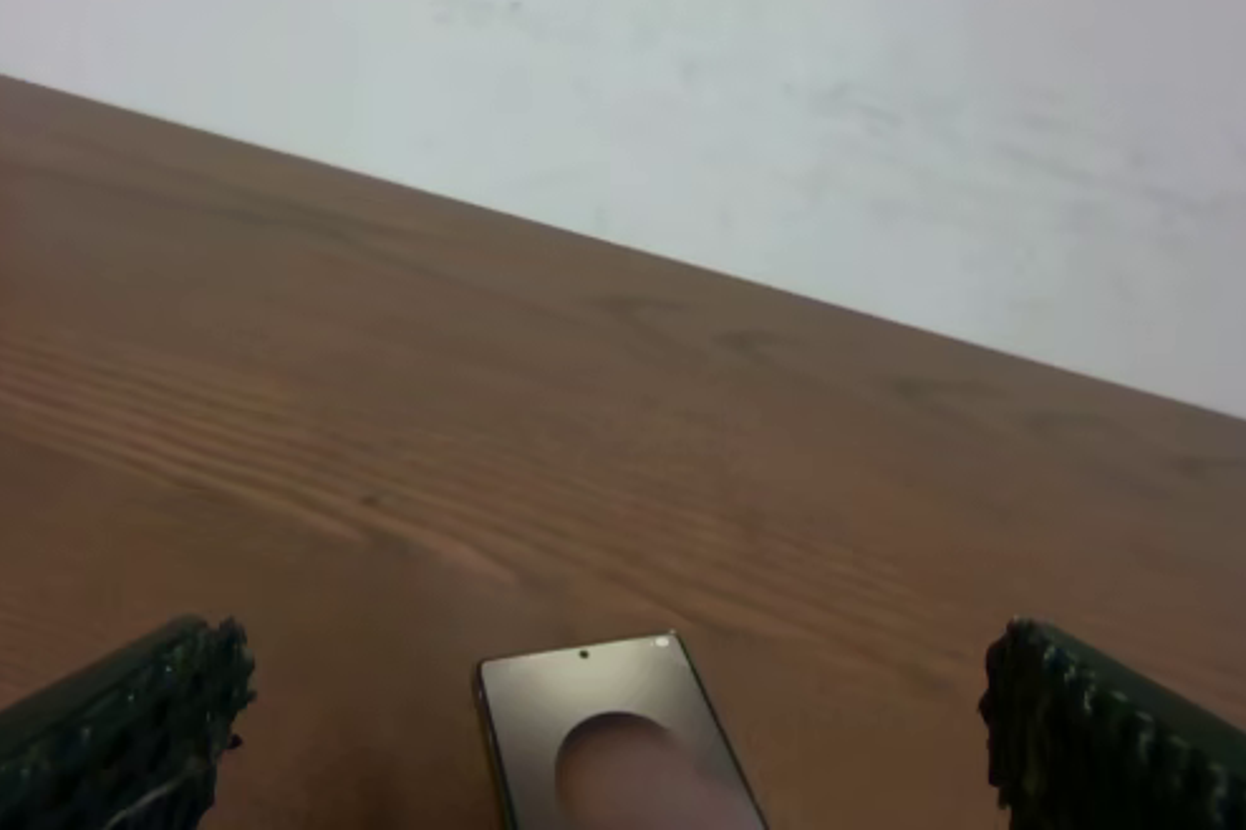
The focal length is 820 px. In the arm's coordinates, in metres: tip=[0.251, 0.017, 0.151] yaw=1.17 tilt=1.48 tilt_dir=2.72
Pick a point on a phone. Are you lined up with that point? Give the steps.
Phone: at (606, 742)
Spot straight below the gripper: below the image
Gap right in the image ≈ 0.036 m
Gap up in the image ≈ 0.098 m
Image right, in the arm's axes = (cos(yaw), sin(yaw)) = (cos(1.17), sin(1.17)) = (0.390, 0.921)
Image up, in the arm's axes = (-sin(yaw), cos(yaw)) = (-0.921, 0.390)
Move = gap right × image right + gap up × image up = 0.036 × (0.390, 0.921) + 0.098 × (-0.921, 0.390) = (-0.076, 0.071) m
Goal = tip + move = (0.251, 0.017) + (-0.076, 0.071) = (0.175, 0.088) m
Length of the move = √((-0.076)² + 0.071²) = 0.104 m
Lined up (within 0.02 m)? 0.104 ≥ 0.02, so no
